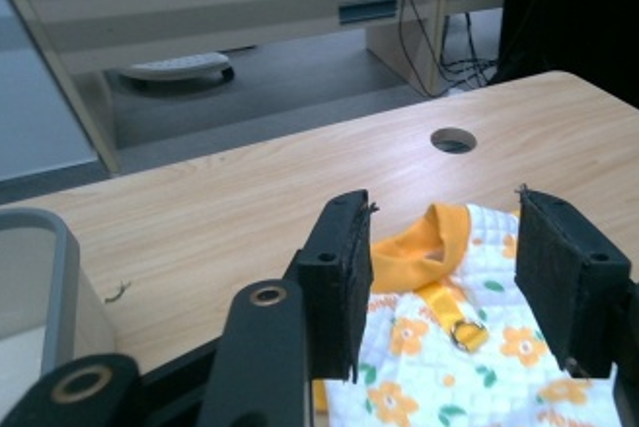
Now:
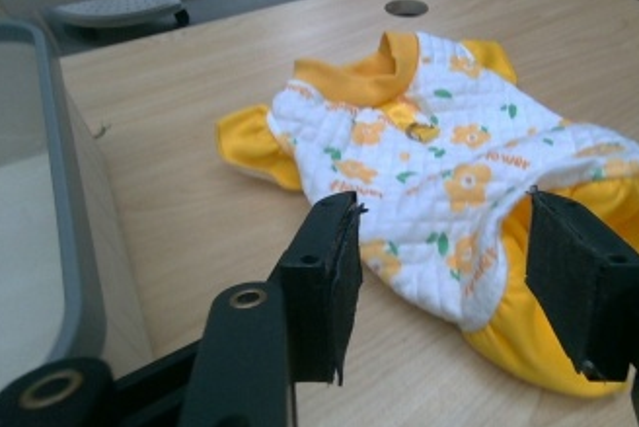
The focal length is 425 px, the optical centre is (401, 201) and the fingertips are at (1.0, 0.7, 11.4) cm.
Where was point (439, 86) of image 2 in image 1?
[490, 276]
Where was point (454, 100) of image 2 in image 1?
[506, 293]
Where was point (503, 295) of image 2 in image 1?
out of view
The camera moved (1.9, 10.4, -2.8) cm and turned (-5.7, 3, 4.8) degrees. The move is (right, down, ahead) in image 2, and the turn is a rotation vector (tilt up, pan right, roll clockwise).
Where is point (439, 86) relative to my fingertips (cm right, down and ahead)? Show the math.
In image 1: (490, 276)
Lens distortion: small
Without the rotation = (490, 276) rotated by (5.7, -3, -4.8) degrees = (470, 226)
Shift in y = 226 - 86 = 140 px
Pixels from centre = 226 - 201 = 25 px
Depth = (focal length * move down - pixels from centre * move ahead) / shift = (425 * 10.4 - 25 * (-2.8)) / 140 = (4420 - (-70)) / 140 = 4490 / 140 = 32.1 cm
Right of the camera = (x - centre x) * depth / focal length = (439 - 401) * 32.1 / 425 = 2.9 cm
Down from the camera = (y - centre y) * depth / focal length = (86 - 201) * 32.1 / 425 = -8.7 cm
Offset = (right, down, depth) - fingertips = (2.9, -8.7, 32.1) - (1.0, 0.7, 11.4) = (1.9, -9.4, 20.7) cm
Would closing now pinch that exact spot? no
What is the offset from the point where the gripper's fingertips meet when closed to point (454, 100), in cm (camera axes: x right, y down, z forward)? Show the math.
In image 1: (506, 293)
Lens distortion: small
Without the rotation = (506, 293) rotated by (5.7, -3, -4.8) degrees = (487, 241)
Shift in y = 241 - 100 = 141 px
Pixels from centre = 241 - 201 = 40 px
Depth = (focal length * move down - pixels from centre * move ahead) / shift = (425 * 10.4 - 40 * (-2.8)) / 141 = (4420 - (-112)) / 141 = 4532 / 141 = 32.1 cm
Right of the camera = (x - centre x) * depth / focal length = (454 - 401) * 32.1 / 425 = 4.0 cm
Down from the camera = (y - centre y) * depth / focal length = (100 - 201) * 32.1 / 425 = -7.6 cm
Offset = (right, down, depth) - fingertips = (4.0, -7.6, 32.1) - (1.0, 0.7, 11.4) = (3.0, -8.3, 20.7) cm
Would closing now pinch that exact spot? no
